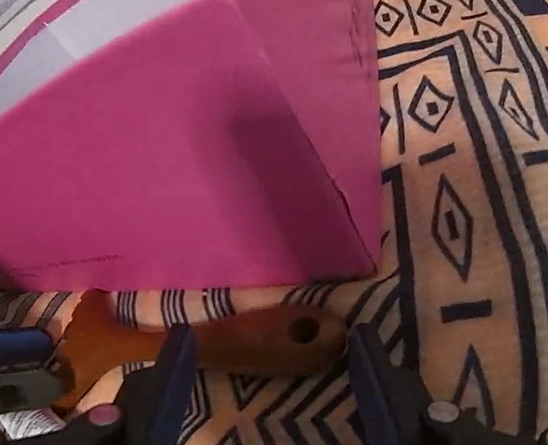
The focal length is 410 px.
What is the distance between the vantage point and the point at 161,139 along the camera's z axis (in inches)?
3.80

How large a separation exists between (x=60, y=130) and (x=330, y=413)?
11.2 cm

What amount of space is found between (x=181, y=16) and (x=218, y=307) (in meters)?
0.111

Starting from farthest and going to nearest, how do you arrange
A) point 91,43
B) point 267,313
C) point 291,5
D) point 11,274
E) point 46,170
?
point 91,43 > point 11,274 > point 267,313 > point 46,170 > point 291,5

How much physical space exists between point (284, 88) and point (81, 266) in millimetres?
138

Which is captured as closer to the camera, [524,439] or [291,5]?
[524,439]

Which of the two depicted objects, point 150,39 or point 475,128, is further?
point 475,128

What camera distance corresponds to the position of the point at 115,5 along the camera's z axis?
0.305 m

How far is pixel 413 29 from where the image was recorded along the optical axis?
22.2 cm

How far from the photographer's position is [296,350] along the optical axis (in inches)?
4.72

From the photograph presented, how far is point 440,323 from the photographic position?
11.4cm

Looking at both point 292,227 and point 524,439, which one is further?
point 292,227

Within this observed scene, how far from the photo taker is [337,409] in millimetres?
114

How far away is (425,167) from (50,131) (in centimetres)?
13.2

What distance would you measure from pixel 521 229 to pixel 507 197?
1.3 centimetres

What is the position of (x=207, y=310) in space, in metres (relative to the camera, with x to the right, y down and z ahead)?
(-0.026, 0.034, 0.156)

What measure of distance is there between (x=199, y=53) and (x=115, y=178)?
2.09 inches

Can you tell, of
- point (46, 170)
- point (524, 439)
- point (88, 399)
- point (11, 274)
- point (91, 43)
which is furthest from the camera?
point (91, 43)

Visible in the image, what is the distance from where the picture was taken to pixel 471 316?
0.363 feet

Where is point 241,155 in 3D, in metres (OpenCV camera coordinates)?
(-0.008, -0.016, 0.098)

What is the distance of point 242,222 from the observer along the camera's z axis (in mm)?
121

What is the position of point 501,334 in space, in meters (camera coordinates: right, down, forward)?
(0.066, 0.032, 0.103)

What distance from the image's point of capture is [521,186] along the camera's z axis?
0.124 meters
